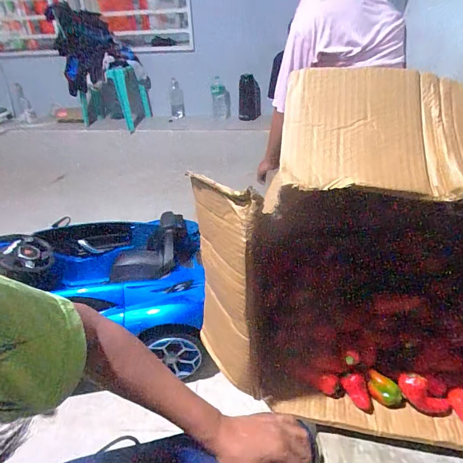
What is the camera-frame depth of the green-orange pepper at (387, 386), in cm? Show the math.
Edges: (367, 381), (403, 401)
Real span across the view ~ 6.5 cm
Span in the image = sqrt((403 - 367)**2 + (401 - 381)**2) = 41 px
Focal length ~ 350 px
Distance from the camera = focal length * real span / span in the image = 350 * 6.5 / 41 = 55.5 cm
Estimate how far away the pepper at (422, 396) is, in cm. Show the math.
Edges: (401, 374), (443, 416)
Real span across the view ~ 9.2 cm
Span in the image = sqrt((443 - 401)**2 + (416 - 374)**2) = 59 px
Distance from the camera = focal length * real span / span in the image = 350 * 9.2 / 59 = 54.6 cm
